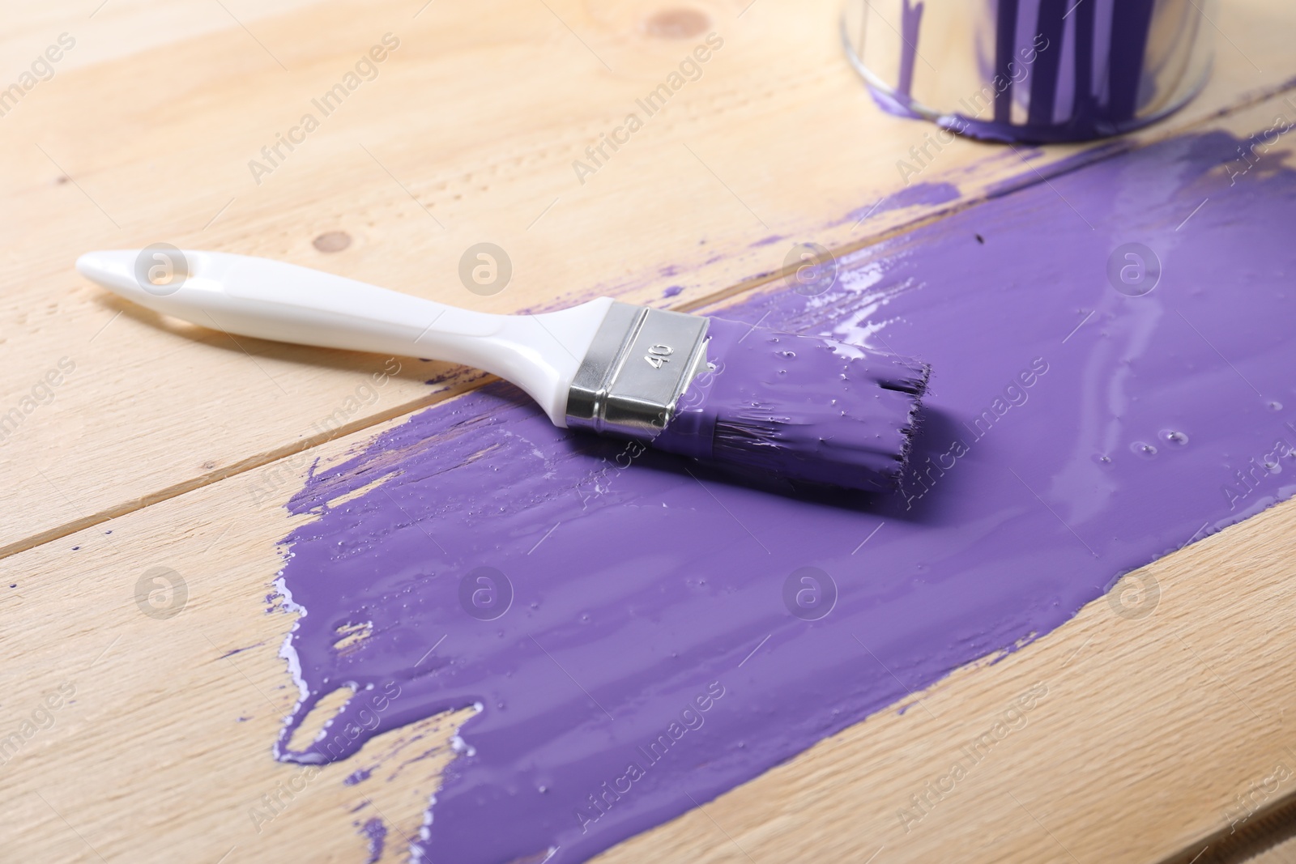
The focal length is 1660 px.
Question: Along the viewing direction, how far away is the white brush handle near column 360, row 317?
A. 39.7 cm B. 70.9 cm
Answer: A.

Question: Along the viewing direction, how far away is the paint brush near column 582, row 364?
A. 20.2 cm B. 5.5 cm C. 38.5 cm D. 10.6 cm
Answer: C.

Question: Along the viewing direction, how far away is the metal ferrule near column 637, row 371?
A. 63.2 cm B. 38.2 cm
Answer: B.

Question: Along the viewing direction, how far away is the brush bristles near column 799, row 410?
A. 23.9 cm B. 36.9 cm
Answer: B.

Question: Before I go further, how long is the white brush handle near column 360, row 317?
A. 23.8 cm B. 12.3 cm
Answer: B.

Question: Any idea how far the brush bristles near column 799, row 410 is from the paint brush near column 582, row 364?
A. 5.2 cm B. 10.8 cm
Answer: A.

